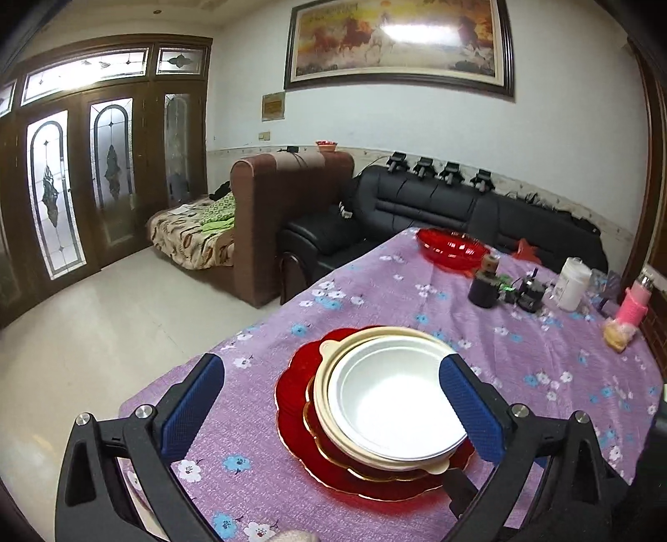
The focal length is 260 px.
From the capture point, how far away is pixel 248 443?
199 millimetres

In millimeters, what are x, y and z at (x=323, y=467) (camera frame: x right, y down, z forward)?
(-7, 144, 160)

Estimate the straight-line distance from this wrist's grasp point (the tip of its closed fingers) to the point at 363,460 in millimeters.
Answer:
100

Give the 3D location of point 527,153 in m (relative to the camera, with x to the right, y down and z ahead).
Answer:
(1.279, -0.830, 1.151)

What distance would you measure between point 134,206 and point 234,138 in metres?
1.390

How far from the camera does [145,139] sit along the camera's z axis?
1.915m

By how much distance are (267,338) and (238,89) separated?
117.74 inches

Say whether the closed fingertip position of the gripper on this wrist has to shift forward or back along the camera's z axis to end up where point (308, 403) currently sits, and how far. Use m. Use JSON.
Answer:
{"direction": "forward", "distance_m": 0.092}

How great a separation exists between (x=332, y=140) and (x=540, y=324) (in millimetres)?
1999

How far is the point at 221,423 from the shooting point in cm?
21.1

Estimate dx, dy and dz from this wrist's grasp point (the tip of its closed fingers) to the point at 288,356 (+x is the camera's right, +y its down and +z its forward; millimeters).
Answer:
(-54, 59, 176)

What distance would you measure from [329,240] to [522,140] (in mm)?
1464

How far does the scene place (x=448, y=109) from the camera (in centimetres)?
132.1

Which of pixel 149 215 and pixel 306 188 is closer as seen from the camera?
pixel 306 188

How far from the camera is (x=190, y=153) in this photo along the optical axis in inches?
98.93

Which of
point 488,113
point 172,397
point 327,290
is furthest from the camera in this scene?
point 488,113

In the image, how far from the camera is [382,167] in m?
1.650

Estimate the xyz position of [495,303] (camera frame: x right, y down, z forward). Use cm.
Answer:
(33.1, 4.6, 44.1)

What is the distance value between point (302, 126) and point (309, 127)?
0.077m

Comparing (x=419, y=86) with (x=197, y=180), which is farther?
(x=197, y=180)

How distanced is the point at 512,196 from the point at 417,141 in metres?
0.763

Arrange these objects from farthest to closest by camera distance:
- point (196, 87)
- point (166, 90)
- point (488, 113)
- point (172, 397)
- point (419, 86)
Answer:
point (196, 87)
point (166, 90)
point (419, 86)
point (488, 113)
point (172, 397)

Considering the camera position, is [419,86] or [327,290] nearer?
[327,290]

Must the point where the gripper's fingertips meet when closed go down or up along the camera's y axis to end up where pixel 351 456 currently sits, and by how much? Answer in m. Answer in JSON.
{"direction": "down", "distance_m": 0.095}

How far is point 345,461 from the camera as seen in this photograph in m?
0.172

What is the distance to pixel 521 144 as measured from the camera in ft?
3.776

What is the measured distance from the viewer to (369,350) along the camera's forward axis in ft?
0.802
